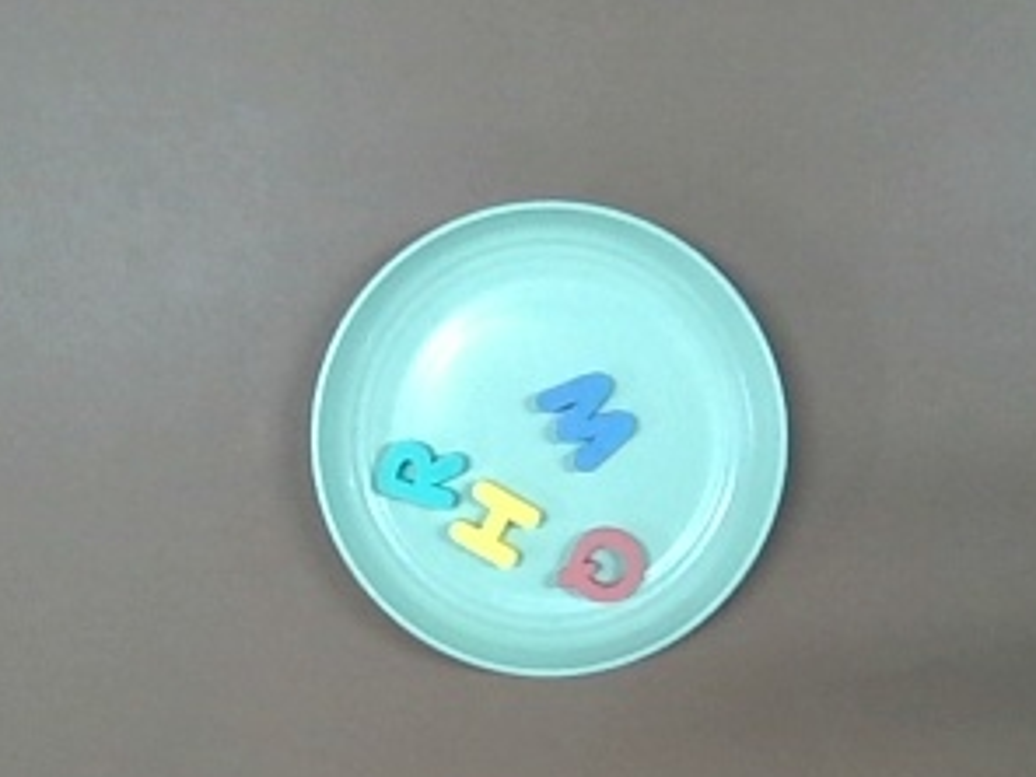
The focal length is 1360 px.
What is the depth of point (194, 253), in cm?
58.1
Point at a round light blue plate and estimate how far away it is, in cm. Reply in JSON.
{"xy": [547, 411], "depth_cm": 58.6}
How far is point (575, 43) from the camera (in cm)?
56.7
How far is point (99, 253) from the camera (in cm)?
58.2
